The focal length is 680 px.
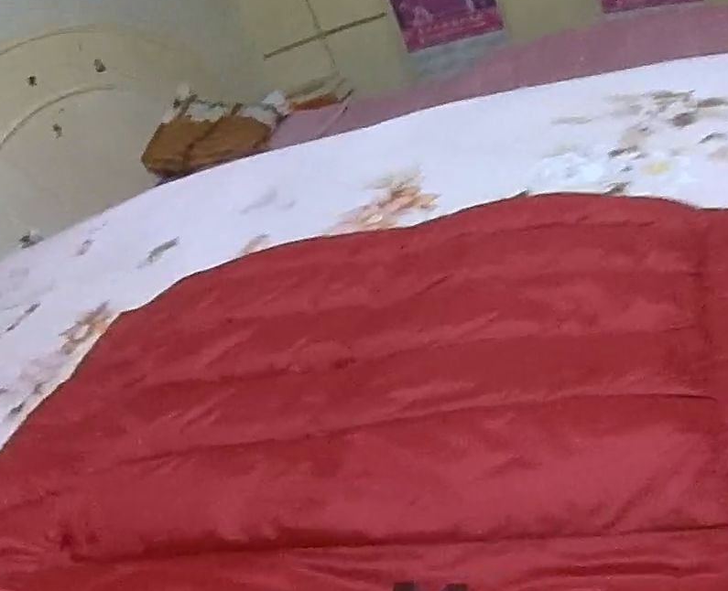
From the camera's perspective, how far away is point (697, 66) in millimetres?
630

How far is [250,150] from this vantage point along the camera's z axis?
1983 mm

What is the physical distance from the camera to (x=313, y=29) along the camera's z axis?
8.474 ft

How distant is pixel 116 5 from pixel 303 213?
1.74m

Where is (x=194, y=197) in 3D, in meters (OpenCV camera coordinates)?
(-0.205, -0.124, 0.819)

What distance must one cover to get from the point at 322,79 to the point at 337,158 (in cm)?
209.4

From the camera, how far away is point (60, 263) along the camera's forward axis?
86.4 cm

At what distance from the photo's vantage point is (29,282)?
2.849 ft

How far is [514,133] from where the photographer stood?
1.996 ft

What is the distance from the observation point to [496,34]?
2.43 meters

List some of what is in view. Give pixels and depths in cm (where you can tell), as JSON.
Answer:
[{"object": "red quilted jacket", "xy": [499, 426]}, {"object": "cream headboard", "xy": [23, 152], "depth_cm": 157.0}]

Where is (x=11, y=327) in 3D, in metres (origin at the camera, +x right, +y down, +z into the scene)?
(-0.419, 0.019, 0.746)

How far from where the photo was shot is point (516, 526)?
17.6cm

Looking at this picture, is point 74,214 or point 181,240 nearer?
point 181,240

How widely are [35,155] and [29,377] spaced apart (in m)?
1.24

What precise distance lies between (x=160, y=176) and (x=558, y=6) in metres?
1.50

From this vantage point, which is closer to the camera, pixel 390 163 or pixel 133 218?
pixel 390 163

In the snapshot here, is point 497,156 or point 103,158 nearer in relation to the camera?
point 497,156
